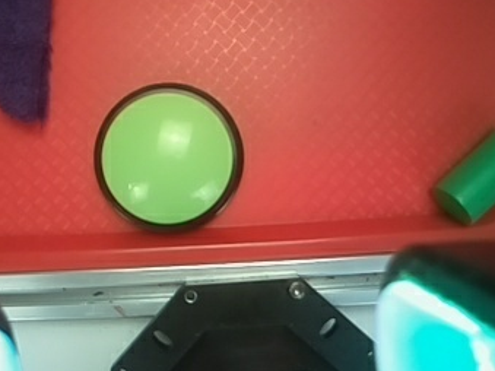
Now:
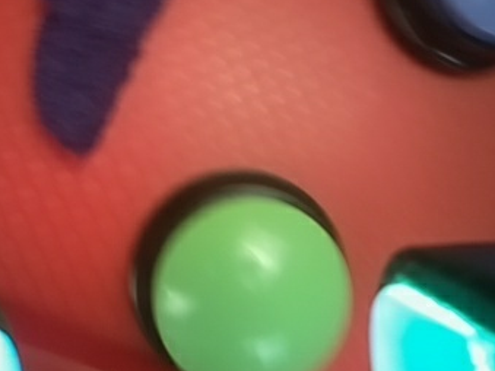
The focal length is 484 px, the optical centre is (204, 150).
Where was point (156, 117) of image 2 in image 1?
[78, 82]
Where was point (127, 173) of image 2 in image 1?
[74, 124]
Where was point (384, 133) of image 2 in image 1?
[232, 26]
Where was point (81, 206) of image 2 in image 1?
[55, 157]
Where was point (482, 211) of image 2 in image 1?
[327, 46]
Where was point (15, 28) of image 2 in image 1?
out of view
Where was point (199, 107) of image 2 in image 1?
[101, 64]
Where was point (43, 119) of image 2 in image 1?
[5, 111]
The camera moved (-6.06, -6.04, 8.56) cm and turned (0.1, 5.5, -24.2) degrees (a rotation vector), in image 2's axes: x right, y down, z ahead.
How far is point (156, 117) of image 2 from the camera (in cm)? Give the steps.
In image 1: (78, 82)
Lens distortion: small
Without the rotation = (78, 82) rotated by (-0.1, -5.5, 24.2) degrees = (69, 24)
Shift in y = 24 - 117 = -93 px
Pixels from centre = 24 - 150 = -126 px
Depth = (focal length * move down - pixels from centre * move ahead) / shift = (484 * (-6.04) - (-126) * 8.56) / (-93) = (-2923.36 - (-1078.56)) / (-93) = -1844.8 / (-93) = 19.8 cm
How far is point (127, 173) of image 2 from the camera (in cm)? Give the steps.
In image 1: (74, 124)
Lens distortion: small
Without the rotation = (74, 124) rotated by (-0.1, -5.5, 24.2) degrees = (47, 62)
Shift in y = 62 - 173 = -111 px
Pixels from centre = 62 - 150 = -88 px
Depth = (focal length * move down - pixels from centre * move ahead) / shift = (484 * (-6.04) - (-88) * 8.56) / (-111) = (-2923.36 - (-753.28)) / (-111) = -2170.08 / (-111) = 19.6 cm
